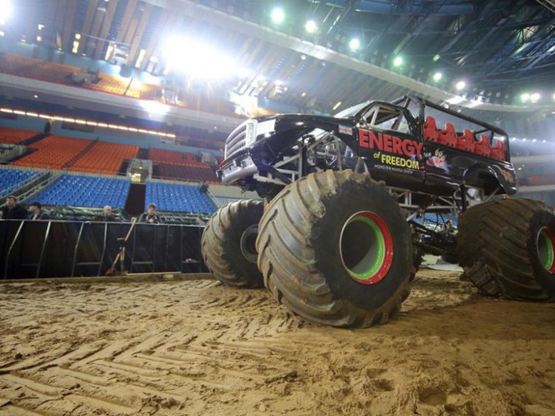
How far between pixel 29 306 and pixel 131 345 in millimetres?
2133

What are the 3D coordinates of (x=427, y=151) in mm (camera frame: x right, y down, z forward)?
(2040, -763, 3804)

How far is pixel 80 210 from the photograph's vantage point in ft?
39.7

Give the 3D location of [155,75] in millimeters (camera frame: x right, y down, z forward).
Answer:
(-11344, -12320, 26125)

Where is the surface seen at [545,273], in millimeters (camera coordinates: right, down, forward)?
(3206, 782, 3359)

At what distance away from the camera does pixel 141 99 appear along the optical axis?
22.5 m

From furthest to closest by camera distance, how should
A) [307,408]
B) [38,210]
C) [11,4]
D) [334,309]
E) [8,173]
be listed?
[11,4] → [8,173] → [38,210] → [334,309] → [307,408]

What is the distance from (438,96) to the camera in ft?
79.1

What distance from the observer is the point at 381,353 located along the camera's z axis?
5.80 ft

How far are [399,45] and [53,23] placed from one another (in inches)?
1018

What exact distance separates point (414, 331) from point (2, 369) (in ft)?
8.84

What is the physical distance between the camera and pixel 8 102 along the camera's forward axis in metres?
23.7

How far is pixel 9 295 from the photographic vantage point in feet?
12.2

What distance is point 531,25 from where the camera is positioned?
18.0 m

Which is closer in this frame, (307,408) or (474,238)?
(307,408)

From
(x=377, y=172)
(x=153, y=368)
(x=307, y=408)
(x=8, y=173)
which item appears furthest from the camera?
(x=8, y=173)

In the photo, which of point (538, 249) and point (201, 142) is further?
point (201, 142)

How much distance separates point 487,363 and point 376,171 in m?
2.13

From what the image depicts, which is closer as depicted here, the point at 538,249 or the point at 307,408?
the point at 307,408

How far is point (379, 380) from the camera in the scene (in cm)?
143

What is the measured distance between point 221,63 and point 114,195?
45.8 ft

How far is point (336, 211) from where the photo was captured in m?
2.29

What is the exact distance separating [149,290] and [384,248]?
11.8ft
